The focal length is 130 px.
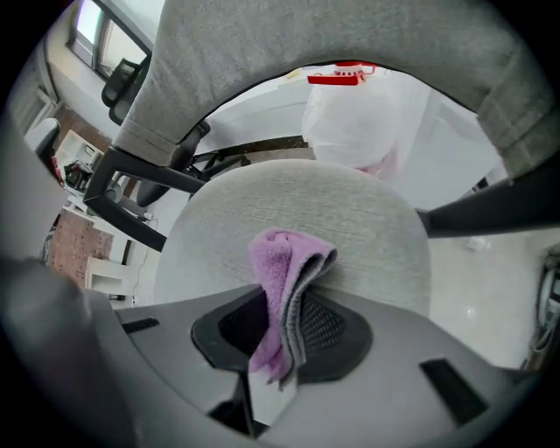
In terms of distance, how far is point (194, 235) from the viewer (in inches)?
7.54

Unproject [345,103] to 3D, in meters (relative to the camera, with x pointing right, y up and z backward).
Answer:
(0.133, 0.253, -0.215)

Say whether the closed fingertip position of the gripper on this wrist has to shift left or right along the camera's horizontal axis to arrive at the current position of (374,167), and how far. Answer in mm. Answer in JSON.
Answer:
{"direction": "right", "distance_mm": 282}

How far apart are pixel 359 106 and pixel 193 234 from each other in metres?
0.419

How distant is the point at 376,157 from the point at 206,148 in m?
1.300

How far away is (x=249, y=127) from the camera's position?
0.747 metres

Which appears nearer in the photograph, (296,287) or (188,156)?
(296,287)

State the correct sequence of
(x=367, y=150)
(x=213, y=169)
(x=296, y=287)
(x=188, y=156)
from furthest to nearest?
(x=213, y=169) > (x=188, y=156) > (x=367, y=150) > (x=296, y=287)

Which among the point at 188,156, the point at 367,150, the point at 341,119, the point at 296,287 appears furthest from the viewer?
the point at 188,156

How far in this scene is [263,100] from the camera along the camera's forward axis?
1.843ft

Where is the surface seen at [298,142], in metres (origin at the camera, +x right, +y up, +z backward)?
(0.096, 0.499, -0.772)

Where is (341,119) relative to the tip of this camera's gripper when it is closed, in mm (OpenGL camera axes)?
(139, 283, -138)

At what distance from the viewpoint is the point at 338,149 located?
0.307 m

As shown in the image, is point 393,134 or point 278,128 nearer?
point 393,134

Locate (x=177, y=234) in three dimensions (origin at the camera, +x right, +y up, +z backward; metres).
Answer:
(-0.207, -0.028, -0.215)

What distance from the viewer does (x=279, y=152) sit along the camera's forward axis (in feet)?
2.850

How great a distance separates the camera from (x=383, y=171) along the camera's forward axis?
390mm

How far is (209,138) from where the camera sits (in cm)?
90.2

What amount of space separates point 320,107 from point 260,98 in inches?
21.53

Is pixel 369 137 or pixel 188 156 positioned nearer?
pixel 369 137

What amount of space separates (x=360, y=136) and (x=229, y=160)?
837mm

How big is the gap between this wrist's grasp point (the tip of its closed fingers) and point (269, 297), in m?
0.016

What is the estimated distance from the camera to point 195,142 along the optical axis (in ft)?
1.634

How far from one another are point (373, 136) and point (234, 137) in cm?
92.7

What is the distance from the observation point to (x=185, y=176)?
10.02 inches

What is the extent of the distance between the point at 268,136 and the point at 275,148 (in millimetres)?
108
